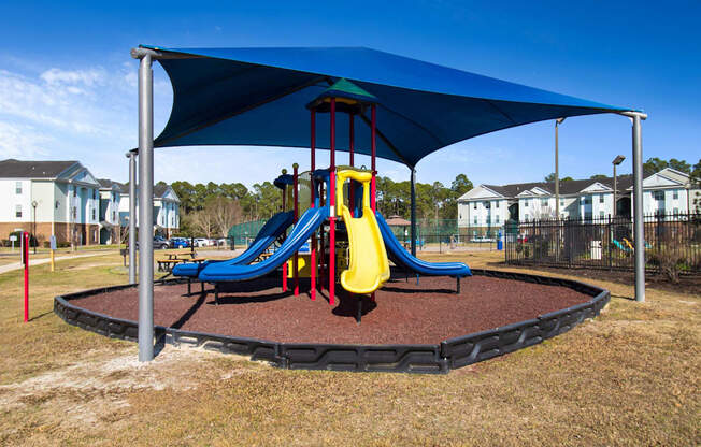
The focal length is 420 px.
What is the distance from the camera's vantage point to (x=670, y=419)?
378 centimetres

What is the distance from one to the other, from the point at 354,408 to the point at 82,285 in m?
13.6

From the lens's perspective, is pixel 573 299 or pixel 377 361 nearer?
pixel 377 361

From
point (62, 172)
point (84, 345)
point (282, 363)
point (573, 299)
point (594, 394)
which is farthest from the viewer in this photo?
point (62, 172)

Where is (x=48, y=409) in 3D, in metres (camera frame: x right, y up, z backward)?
(-2.92, -1.81, -4.07)

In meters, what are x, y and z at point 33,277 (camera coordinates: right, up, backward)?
(-12.44, -2.13, -16.47)

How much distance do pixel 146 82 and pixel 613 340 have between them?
7755 mm

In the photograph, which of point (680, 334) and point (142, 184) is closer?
point (142, 184)

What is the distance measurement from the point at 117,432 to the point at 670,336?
769 cm

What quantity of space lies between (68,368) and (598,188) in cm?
7025

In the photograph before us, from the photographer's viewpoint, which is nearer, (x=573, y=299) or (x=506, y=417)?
(x=506, y=417)

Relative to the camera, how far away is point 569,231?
60.0 ft

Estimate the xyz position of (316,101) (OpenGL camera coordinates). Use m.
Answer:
(-0.71, 2.57, -8.84)

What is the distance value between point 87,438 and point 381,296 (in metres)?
7.42

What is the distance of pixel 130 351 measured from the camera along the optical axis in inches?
236

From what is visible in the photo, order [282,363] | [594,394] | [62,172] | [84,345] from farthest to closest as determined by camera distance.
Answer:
[62,172]
[84,345]
[282,363]
[594,394]

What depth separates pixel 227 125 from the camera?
12.6 metres

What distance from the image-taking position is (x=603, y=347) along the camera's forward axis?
6.02 m

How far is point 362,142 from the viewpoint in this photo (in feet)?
49.7

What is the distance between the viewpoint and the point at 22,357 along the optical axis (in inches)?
228

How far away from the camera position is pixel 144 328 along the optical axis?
5.56 metres

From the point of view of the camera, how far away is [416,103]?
10.7 metres

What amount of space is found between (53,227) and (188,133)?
49.5m
